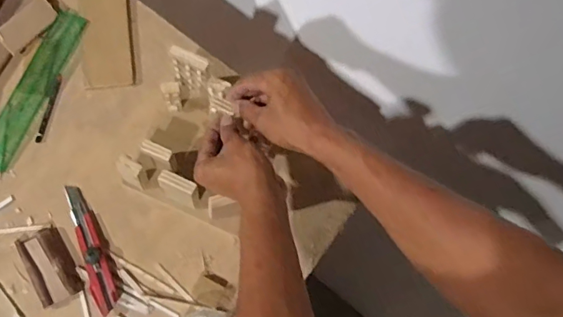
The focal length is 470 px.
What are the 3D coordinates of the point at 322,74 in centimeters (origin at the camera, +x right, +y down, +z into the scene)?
(8.5, -18.8, 109.8)

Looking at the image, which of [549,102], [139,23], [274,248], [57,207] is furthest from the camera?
[549,102]

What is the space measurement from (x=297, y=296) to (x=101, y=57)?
0.466 meters

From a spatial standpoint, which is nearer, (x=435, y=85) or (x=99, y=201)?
(x=99, y=201)

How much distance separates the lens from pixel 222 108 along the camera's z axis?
0.584m

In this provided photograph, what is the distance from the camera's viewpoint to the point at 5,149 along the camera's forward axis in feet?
2.056

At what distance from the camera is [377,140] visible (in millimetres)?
1116

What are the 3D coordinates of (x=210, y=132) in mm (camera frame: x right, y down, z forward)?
(-89, -32, 565)

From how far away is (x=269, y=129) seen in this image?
0.520 meters

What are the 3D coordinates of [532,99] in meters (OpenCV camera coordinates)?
(0.447, -0.107, 0.947)

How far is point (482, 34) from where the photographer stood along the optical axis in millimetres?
937

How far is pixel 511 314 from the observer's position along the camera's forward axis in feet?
1.275

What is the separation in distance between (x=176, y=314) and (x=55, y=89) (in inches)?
14.64

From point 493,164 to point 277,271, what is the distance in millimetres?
761

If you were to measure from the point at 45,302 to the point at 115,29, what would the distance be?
408 millimetres

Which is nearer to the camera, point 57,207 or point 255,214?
point 255,214

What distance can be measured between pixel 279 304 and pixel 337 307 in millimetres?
1170

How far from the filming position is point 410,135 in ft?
3.567

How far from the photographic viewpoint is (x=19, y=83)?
2.137 ft

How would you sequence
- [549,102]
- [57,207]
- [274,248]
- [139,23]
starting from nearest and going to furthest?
1. [274,248]
2. [57,207]
3. [139,23]
4. [549,102]

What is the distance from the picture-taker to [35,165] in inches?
24.81
